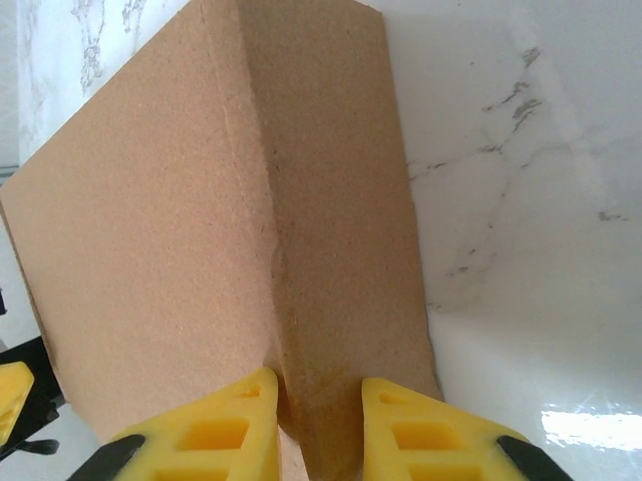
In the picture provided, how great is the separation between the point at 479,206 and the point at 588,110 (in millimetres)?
29

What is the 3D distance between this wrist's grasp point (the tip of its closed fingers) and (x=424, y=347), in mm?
36

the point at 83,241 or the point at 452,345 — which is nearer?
the point at 452,345

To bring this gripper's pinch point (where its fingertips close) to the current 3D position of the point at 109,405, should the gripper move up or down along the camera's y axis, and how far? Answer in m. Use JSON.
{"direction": "down", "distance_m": 0.050}

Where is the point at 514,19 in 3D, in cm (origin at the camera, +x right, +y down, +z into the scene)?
(4.0, -4.7, 8.1)

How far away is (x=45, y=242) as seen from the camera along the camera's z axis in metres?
0.211

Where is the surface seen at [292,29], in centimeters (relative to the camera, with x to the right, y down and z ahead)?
(-0.6, -4.2, 7.7)

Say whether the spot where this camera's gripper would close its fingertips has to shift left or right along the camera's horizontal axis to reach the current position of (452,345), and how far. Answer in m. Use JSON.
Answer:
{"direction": "right", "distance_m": 0.037}

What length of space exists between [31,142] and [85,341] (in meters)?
0.473

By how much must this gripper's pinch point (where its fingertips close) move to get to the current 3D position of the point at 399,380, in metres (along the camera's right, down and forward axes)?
(0.020, 0.000, 0.010)

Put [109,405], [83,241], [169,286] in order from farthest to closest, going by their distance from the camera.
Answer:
[109,405] > [83,241] > [169,286]

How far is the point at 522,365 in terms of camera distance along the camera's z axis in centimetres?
9.8

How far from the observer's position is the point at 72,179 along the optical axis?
15.3cm

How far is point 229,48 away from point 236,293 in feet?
0.166

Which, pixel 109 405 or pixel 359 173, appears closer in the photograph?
pixel 359 173

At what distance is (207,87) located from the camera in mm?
78

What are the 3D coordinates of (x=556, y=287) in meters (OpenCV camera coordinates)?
(0.053, 0.010, 0.087)

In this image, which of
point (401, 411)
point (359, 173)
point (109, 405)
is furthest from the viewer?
point (109, 405)

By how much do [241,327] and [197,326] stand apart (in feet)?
0.079

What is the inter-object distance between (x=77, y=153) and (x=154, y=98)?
0.067m

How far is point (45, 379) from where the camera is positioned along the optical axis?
321mm

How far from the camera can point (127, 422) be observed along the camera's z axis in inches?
7.55

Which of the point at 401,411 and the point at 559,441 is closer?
the point at 401,411

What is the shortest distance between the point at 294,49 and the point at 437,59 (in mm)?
38

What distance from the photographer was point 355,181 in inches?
3.59

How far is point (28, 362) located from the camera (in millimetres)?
315

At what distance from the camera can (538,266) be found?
0.293 feet
